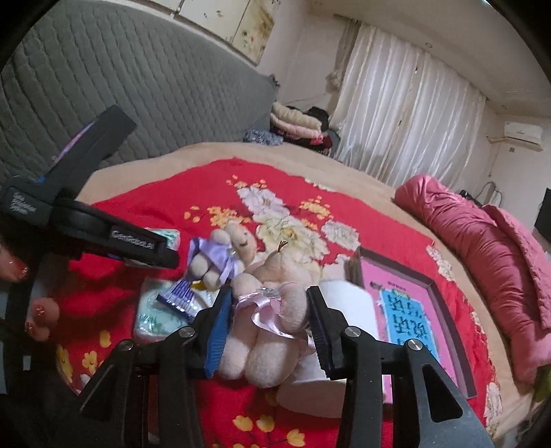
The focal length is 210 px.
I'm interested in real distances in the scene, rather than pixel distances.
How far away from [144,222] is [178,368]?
0.325 m

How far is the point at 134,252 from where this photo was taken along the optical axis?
0.105m

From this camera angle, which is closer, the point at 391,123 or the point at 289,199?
the point at 289,199

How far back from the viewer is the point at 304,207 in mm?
573

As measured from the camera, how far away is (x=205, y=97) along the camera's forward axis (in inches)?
32.06

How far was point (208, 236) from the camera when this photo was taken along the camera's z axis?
1.106 ft

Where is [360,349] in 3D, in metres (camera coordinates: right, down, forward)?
(0.032, 0.041, 0.064)

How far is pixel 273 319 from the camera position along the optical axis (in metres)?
0.106

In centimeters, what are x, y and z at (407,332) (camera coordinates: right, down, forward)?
(21.5, 15.3, 26.3)

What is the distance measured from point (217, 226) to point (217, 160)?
414mm

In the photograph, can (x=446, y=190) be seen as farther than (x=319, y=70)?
No

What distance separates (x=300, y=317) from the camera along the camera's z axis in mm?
104

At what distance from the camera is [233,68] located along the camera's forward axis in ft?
3.048

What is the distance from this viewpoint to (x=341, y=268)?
0.367 meters

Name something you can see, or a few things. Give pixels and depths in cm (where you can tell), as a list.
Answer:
- pink-bowed bear [272, 310]: 10.9 cm
- grey headboard [121, 79]
- rolled crimson quilt [488, 247]
- purple-bowed bear [219, 254]: 21.6 cm
- blue packet [179, 296]: 18.5 cm
- white roll [348, 299]: 19.6 cm

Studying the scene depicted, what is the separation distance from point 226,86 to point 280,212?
2.996 feet

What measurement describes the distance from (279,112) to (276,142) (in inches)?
20.42

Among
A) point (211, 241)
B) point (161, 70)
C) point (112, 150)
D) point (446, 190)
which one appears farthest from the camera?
point (446, 190)
